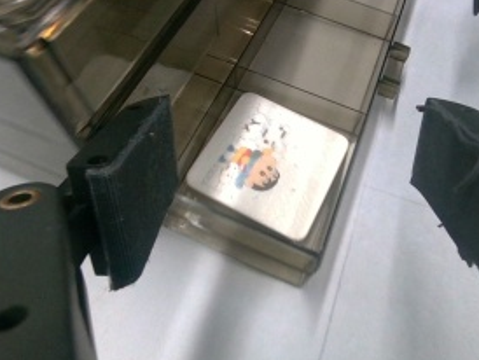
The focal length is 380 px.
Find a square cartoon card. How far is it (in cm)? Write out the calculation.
Pixel: (266, 165)
Endpoints: (214, 136), (325, 191)
Apparent size = sqrt((325 - 214)^2 + (191 - 136)^2) = 124 px
Physical size ≈ 5.6 cm
Depth = focal length * physical size / apparent size = 380 * 5.6 / 124 = 17.2 cm
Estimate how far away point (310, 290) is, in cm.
15.3
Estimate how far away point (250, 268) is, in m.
0.16
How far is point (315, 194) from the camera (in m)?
0.17
